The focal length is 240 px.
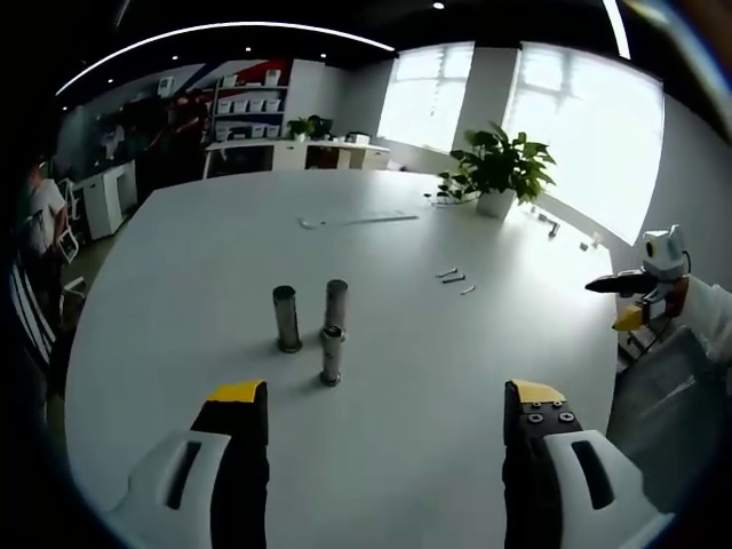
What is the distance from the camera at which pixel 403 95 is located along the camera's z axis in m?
3.20

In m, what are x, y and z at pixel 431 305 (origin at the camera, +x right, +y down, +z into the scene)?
(0.066, 0.035, 0.314)

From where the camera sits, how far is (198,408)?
0.14 m

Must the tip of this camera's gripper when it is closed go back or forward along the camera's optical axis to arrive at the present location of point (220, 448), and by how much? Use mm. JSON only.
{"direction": "back", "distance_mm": 66}

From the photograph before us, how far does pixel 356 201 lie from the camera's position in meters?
0.63

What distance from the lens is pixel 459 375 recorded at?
225 millimetres

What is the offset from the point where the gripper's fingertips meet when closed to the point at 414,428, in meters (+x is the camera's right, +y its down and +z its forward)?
(0.024, 0.064, 0.057)

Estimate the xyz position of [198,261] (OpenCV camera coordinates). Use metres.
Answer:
(-0.278, -0.028, 0.292)

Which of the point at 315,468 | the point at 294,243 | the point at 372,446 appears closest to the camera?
the point at 315,468

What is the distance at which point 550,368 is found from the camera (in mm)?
244

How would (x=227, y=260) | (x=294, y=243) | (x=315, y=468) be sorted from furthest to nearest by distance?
1. (x=294, y=243)
2. (x=227, y=260)
3. (x=315, y=468)

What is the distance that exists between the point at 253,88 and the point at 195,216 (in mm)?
4894

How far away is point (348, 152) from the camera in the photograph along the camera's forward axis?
3.24 metres

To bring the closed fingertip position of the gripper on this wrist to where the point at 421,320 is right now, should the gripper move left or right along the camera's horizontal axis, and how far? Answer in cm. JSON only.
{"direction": "right", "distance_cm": 4.4}

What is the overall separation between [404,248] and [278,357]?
0.30m

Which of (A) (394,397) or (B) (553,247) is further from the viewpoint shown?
(B) (553,247)

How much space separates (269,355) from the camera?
204 millimetres

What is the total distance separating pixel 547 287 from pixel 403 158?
11.923ft

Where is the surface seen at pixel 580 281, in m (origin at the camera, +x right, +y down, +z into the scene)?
(0.564, 0.006, 0.519)

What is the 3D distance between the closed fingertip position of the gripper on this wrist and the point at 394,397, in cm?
9.1

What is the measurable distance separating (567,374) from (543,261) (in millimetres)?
426

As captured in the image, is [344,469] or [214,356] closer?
[344,469]

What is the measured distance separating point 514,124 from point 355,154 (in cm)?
217.0

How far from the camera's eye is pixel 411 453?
152 mm

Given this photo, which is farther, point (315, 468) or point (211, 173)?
point (211, 173)

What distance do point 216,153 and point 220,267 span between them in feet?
13.43

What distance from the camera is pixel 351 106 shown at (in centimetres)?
421.6
